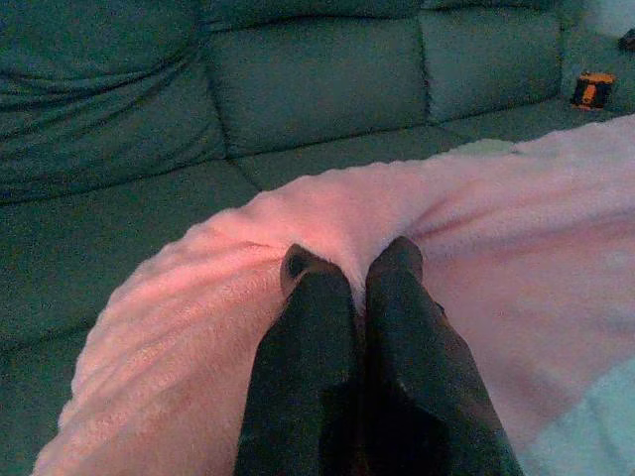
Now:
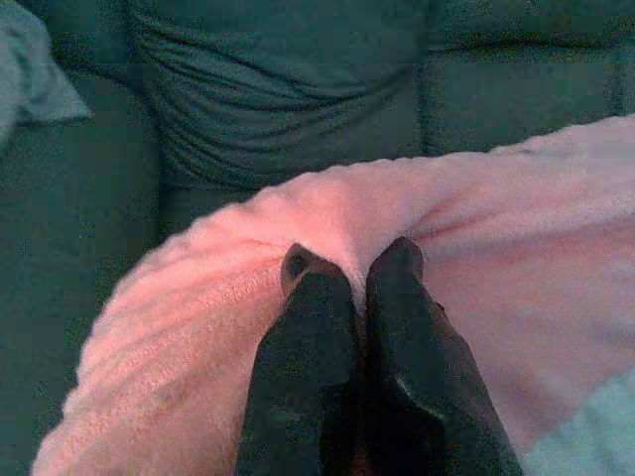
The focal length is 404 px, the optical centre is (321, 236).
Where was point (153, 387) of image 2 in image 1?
moved
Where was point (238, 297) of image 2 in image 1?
moved
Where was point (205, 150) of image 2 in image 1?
out of view
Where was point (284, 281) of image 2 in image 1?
moved
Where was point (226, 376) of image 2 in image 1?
moved
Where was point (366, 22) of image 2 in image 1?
[100, 0]
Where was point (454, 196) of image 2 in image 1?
moved
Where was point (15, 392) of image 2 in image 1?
out of view
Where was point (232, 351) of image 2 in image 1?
moved
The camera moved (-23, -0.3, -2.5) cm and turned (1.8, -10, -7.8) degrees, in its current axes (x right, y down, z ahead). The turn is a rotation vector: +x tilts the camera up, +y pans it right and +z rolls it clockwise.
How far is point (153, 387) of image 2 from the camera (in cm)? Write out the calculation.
Same point in image 1: it moved, so can't triangulate
Depth: about 8.7 cm
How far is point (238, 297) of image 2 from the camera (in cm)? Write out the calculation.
Same point in image 1: it moved, so can't triangulate
Depth: about 10.8 cm
